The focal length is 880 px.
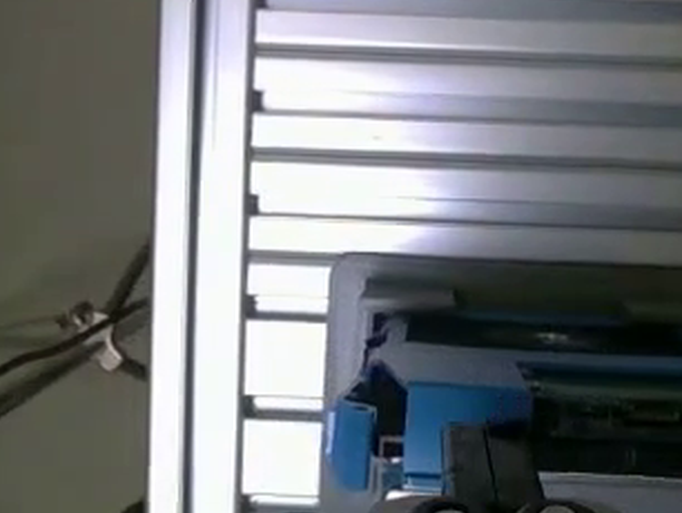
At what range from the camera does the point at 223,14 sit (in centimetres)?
33.8

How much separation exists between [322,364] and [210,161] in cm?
9.1

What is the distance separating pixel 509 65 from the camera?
0.33 metres

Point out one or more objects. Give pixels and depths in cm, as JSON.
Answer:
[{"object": "disk", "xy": [663, 404], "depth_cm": 18.7}]

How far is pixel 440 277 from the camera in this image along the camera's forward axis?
0.34m

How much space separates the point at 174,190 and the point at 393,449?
19.1 centimetres

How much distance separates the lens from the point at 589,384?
0.20 meters

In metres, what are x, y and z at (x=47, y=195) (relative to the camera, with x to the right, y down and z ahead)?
(-0.395, -0.085, 1.216)

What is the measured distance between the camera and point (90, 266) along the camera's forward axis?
122.1cm

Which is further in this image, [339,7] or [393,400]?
[339,7]

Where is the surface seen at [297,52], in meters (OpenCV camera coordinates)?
(-0.017, -0.079, 0.337)

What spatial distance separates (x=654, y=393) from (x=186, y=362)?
209mm

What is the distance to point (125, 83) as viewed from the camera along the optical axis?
1.19m

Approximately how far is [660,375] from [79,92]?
3.635 feet

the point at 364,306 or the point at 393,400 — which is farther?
the point at 364,306

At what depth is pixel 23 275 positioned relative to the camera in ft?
4.04

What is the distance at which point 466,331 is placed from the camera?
0.873 feet

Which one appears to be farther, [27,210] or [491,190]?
[27,210]
